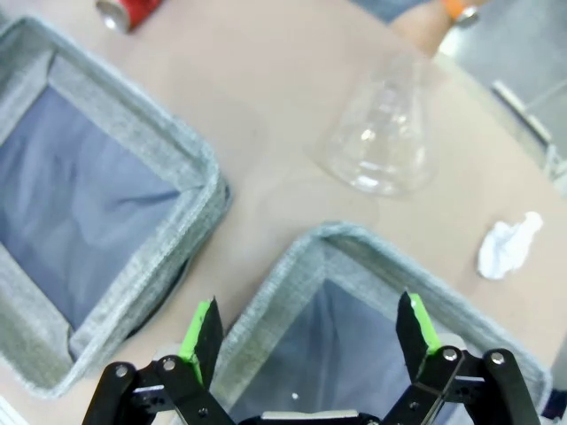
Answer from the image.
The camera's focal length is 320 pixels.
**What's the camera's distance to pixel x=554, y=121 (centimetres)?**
137.0 cm

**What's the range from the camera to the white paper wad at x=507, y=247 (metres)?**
0.262 m

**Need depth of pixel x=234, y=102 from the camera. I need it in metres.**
0.285 m

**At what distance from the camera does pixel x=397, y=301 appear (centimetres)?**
26.2 cm

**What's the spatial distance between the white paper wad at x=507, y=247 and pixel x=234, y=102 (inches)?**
11.6 in

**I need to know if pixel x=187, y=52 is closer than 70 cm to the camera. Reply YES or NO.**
YES

